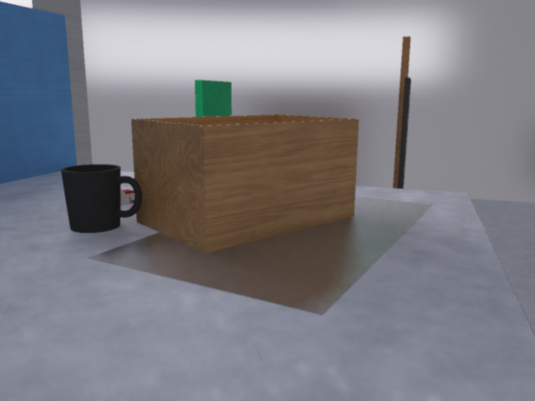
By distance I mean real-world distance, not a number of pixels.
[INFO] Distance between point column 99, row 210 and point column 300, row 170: 264 mm
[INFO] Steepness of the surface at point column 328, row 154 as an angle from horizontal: 90 deg
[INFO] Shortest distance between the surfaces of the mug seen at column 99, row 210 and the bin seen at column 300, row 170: 5 mm
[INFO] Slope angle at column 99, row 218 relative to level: 86 deg
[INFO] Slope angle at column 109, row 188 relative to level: 87 deg
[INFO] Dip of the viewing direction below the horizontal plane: 13 deg
